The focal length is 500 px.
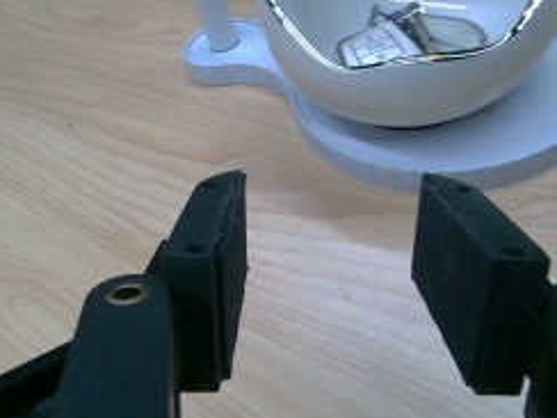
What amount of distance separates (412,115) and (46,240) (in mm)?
203

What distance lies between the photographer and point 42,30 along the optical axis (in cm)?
45.0

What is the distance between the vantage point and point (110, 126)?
32.7 cm

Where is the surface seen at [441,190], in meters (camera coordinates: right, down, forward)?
(0.032, -0.004, 0.097)

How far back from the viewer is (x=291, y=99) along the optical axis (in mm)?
277

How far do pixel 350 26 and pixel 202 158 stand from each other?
11.1 centimetres

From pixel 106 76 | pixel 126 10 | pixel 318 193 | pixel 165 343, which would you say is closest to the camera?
pixel 165 343

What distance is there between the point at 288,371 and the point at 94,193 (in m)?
0.16

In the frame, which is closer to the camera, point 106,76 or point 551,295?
point 551,295

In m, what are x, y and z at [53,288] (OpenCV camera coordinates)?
(-0.112, 0.040, 0.250)

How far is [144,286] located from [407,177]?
0.575 feet

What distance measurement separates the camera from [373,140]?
0.24 metres

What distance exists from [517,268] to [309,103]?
0.21m

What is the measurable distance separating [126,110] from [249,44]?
0.309 ft

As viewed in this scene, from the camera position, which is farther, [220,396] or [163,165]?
[163,165]

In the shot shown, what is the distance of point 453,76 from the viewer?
0.18 m

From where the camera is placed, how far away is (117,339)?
6.3 centimetres

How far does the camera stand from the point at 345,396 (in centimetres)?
18.3

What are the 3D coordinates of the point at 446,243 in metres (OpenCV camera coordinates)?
(0.031, 0.006, 0.092)

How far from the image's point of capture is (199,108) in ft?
1.04

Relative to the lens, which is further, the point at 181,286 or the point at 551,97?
the point at 551,97

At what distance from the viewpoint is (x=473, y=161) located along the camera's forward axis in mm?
220

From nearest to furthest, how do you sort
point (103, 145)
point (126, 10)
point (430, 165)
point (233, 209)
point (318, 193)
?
point (233, 209) < point (430, 165) < point (318, 193) < point (103, 145) < point (126, 10)
